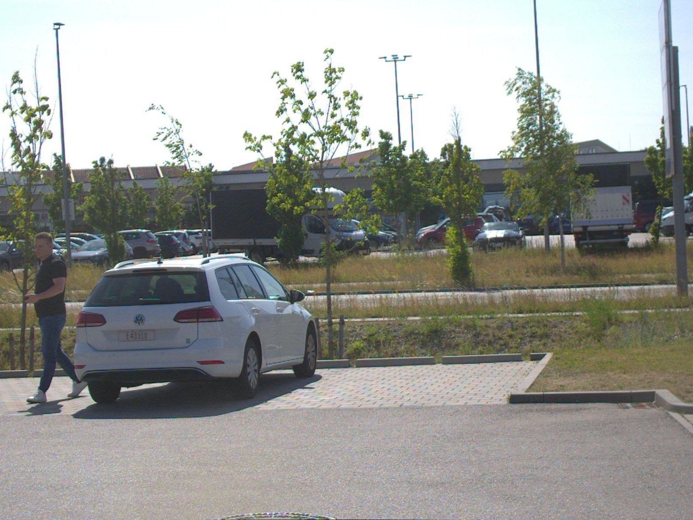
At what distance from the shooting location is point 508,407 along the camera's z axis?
13286 millimetres

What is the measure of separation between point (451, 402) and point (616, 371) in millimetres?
2530

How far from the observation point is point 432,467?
992 centimetres

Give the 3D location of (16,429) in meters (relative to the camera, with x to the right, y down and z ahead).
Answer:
(-2.93, 1.49, 13.11)

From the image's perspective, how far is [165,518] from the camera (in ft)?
27.0

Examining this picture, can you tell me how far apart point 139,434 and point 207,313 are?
2.33m

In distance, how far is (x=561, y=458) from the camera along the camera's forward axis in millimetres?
10158

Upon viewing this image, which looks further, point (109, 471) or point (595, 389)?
point (595, 389)

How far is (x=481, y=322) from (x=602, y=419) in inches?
576

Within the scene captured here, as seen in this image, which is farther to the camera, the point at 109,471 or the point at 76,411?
the point at 76,411

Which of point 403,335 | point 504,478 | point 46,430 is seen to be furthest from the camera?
point 403,335

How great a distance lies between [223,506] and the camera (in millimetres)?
8546

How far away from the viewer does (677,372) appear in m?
15.2

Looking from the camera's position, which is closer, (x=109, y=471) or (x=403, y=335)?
(x=109, y=471)

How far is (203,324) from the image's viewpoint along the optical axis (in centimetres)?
1437

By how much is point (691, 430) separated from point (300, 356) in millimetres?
6287

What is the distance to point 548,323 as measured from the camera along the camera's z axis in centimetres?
2643

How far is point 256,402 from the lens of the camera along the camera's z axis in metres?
14.8

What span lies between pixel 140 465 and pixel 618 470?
328 centimetres

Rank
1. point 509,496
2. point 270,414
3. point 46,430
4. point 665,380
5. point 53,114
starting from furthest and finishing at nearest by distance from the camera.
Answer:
point 53,114 → point 665,380 → point 270,414 → point 46,430 → point 509,496

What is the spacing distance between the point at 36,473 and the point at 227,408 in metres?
4.41

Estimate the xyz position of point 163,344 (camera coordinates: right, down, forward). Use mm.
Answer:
(-1776, 814, 14396)

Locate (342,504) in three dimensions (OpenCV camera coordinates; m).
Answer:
(-0.02, 1.41, 8.61)
